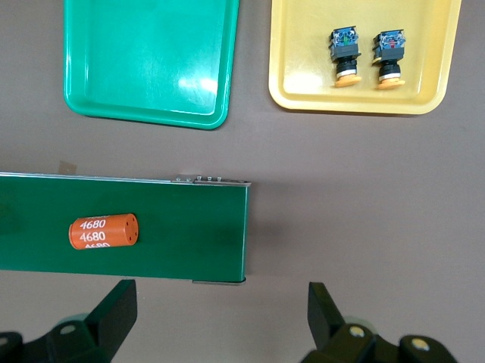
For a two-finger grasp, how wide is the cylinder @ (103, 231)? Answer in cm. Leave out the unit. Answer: 4.2
